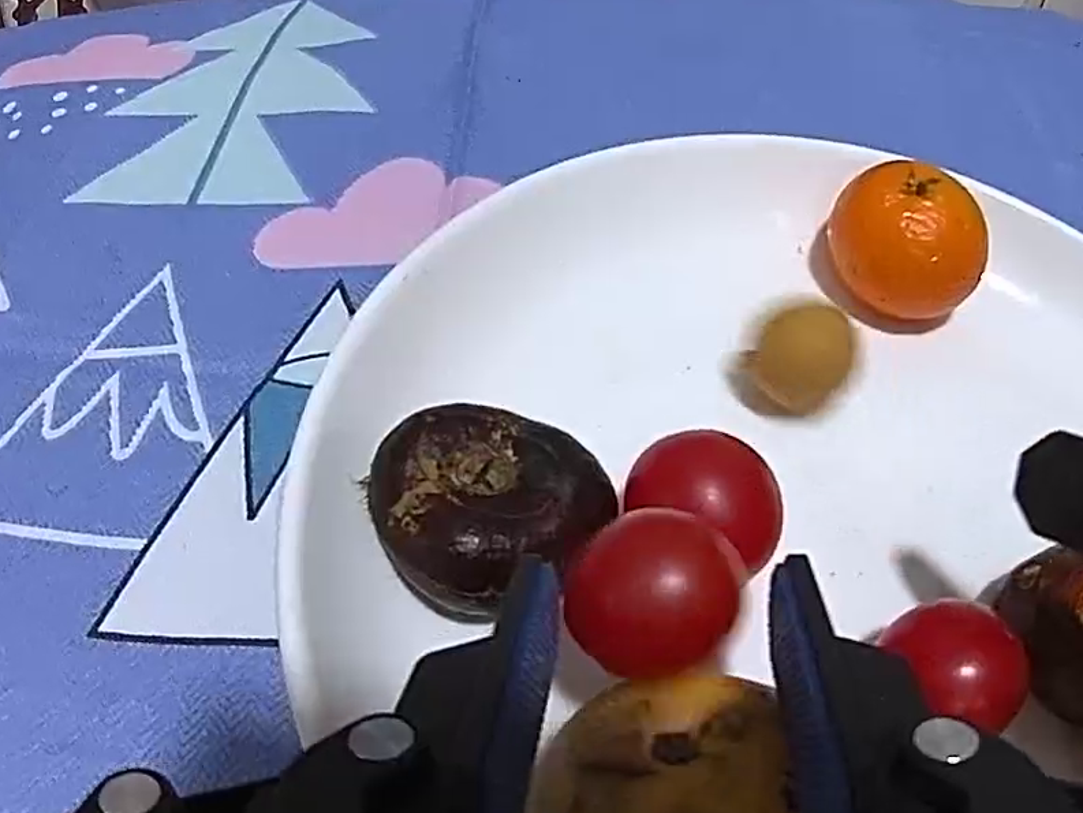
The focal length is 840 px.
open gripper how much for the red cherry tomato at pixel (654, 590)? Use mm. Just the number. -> 28
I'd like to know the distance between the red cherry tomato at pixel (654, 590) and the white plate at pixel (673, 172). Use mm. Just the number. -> 133
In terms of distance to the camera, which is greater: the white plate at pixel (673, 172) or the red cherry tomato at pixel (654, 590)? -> white plate
